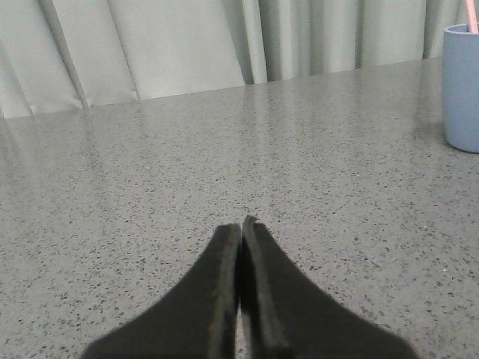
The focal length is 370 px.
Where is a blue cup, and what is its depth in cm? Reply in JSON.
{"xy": [461, 44], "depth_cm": 29.7}
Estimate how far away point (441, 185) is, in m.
0.290
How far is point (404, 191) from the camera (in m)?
0.288
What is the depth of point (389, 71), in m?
0.650
